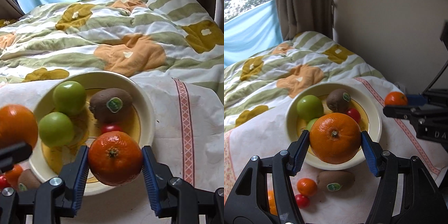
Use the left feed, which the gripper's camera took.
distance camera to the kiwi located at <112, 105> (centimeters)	21.9
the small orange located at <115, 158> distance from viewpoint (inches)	3.9
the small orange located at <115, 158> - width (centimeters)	3.5
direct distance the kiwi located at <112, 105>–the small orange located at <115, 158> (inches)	5.0
